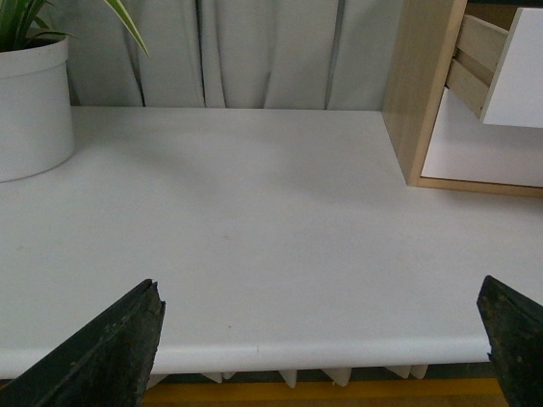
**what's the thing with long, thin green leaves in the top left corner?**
a potted plant

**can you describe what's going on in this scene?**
a mostly empty white surface sits in front of a grey curtain, with a plant in a white pot on the left and a light wood unit with an open white drawer on the right. two dark gripper fingers poke in from the lower corners, and they aren't holding anything.

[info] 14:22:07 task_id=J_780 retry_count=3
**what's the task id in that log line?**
the task id is J_780.

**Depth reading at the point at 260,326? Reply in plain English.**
Close to 267 mm.

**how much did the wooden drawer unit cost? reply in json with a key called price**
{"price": "can't tell from the photo"}

